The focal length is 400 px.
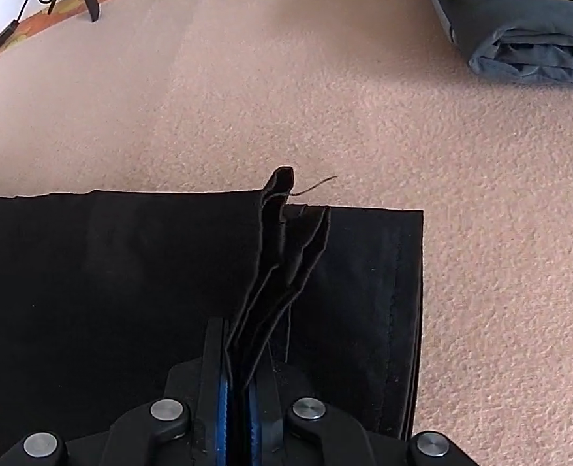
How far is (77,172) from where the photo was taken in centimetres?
22.2

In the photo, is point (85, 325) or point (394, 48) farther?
point (394, 48)

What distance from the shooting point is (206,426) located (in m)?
0.075

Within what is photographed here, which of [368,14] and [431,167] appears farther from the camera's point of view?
[368,14]

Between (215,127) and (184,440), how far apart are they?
172mm

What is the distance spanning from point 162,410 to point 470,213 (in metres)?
0.138

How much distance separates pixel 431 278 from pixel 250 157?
103 millimetres

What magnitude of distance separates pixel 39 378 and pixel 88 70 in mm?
247

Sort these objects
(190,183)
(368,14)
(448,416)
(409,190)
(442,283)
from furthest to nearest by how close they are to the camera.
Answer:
(368,14) > (190,183) > (409,190) > (442,283) > (448,416)

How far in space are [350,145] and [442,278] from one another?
76mm

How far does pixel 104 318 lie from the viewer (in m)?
0.152

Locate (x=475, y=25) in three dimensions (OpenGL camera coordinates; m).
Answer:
(0.089, 0.092, -0.151)

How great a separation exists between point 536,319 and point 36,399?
0.687ft

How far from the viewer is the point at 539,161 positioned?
160 millimetres

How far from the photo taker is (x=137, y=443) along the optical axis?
0.065 m

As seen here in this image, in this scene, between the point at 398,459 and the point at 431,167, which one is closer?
the point at 398,459

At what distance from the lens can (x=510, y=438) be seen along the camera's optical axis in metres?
0.114

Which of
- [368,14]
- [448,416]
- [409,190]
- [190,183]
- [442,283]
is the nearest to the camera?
[448,416]

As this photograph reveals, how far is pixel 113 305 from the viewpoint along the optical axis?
0.154 m

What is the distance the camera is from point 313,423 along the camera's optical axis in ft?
0.248

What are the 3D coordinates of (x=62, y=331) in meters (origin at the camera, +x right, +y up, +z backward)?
(-0.097, -0.044, -0.154)

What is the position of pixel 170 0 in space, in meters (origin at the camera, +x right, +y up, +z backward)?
(-0.098, 0.209, -0.306)

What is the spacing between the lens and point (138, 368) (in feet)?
0.463
